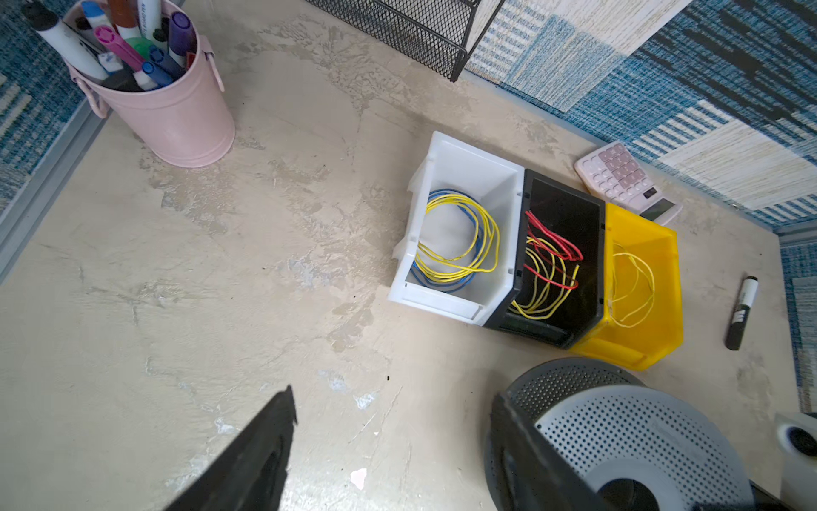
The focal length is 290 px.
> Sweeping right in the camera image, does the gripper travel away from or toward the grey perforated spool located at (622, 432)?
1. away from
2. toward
2.
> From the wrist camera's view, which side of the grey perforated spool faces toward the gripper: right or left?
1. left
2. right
1.
